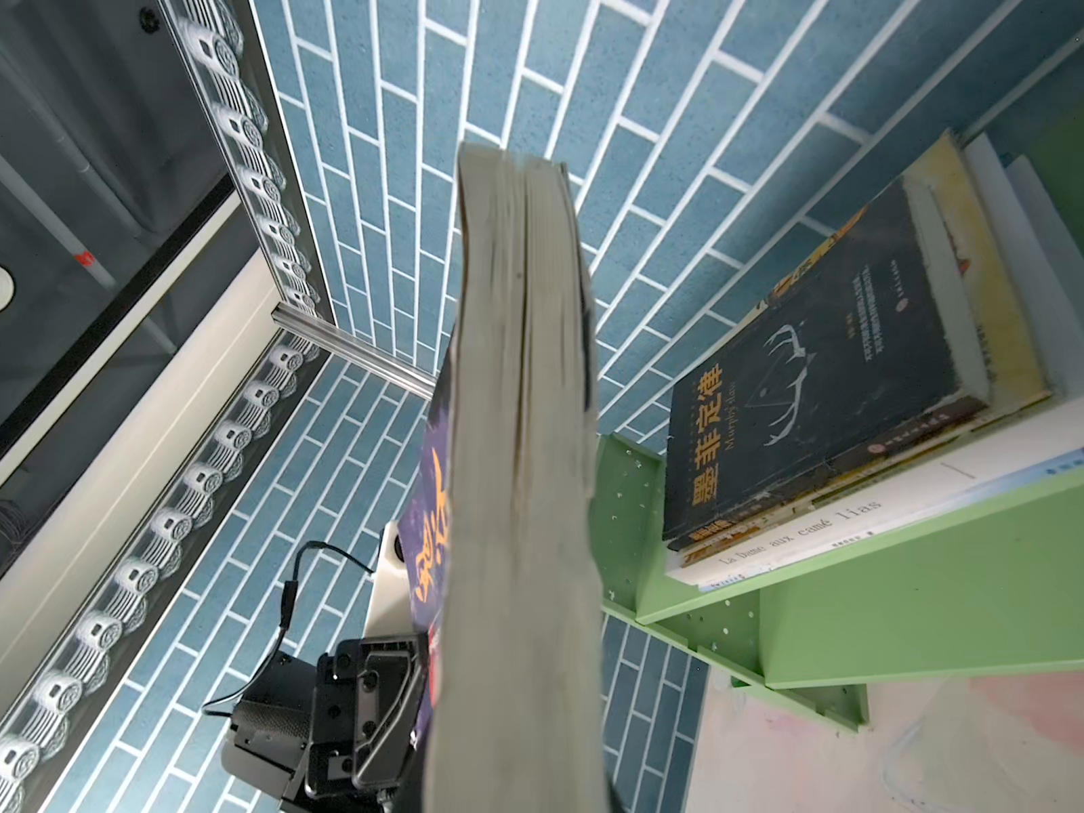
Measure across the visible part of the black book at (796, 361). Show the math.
True size ~ 20.6 cm
Opposite edges: (670, 420), (962, 286)
Size in pixels = sqrt((962 - 670)**2 + (420 - 286)**2) = 321 px
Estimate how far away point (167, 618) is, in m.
0.673
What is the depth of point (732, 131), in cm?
33.5
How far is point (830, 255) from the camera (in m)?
0.293
